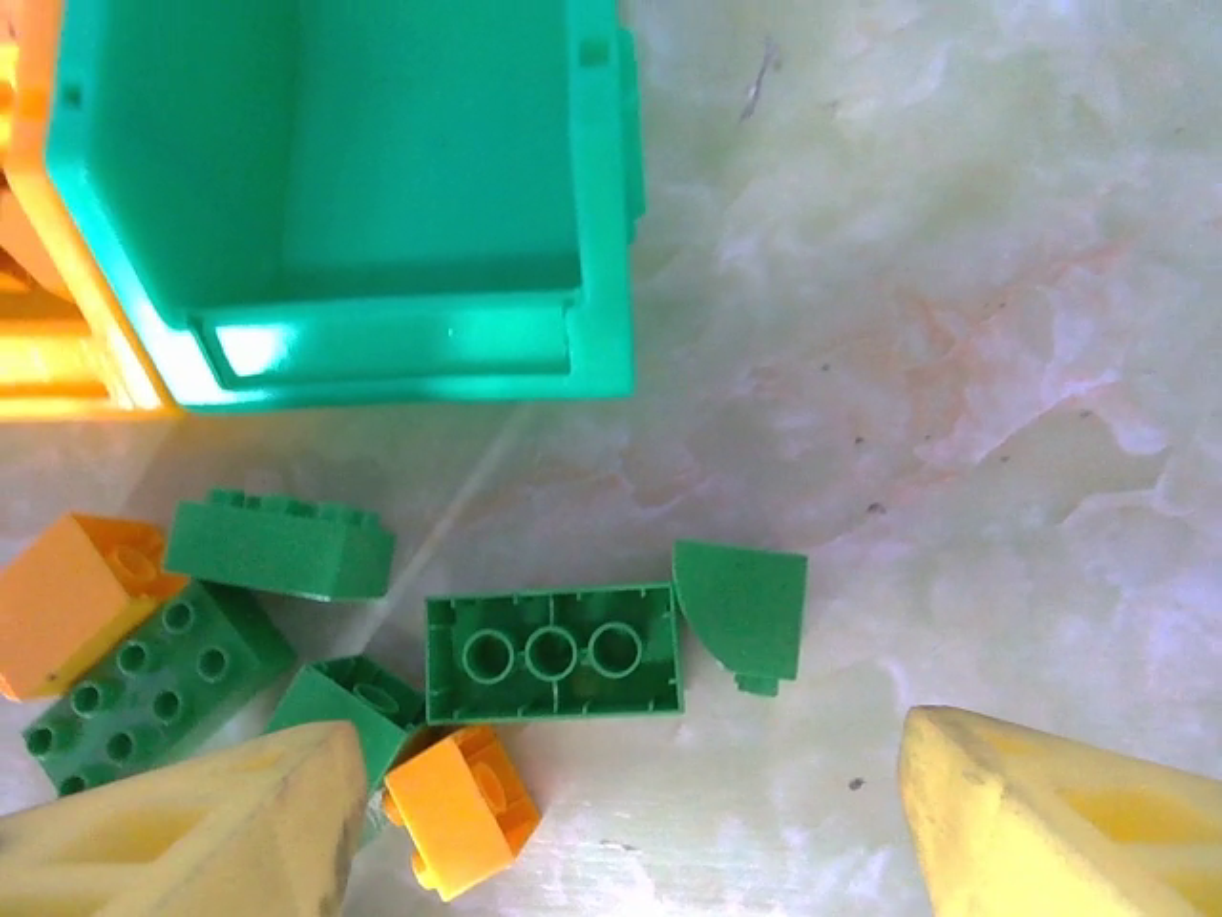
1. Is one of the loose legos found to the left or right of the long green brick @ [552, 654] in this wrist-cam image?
left
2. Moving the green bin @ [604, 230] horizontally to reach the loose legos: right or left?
left
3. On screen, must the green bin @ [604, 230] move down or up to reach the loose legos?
down
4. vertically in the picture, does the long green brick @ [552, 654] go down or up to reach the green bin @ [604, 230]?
up
